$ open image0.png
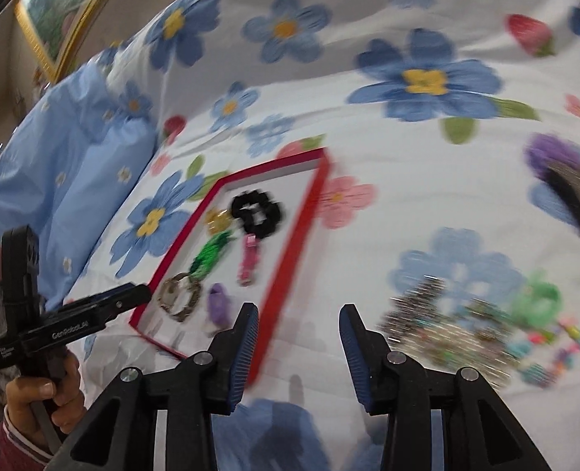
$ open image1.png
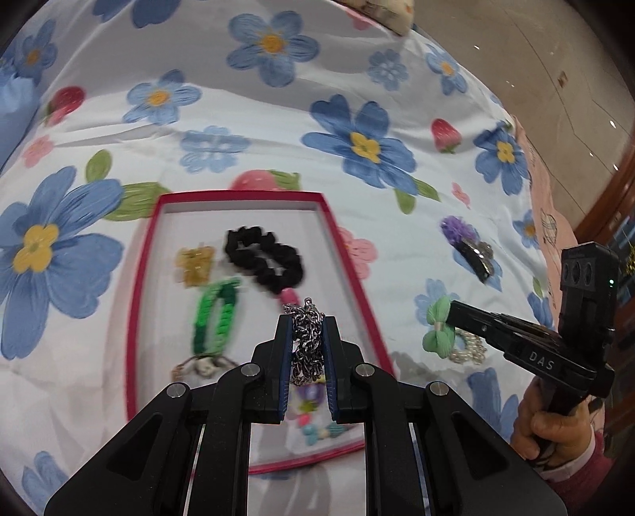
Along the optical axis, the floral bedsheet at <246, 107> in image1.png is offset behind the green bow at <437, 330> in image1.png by 21.5 cm.
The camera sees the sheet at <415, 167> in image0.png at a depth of 25.7 cm.
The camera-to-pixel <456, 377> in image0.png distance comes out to 6.2 cm.
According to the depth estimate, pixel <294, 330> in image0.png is 20.2 cm from the camera.
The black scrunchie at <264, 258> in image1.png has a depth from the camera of 24.4 cm.
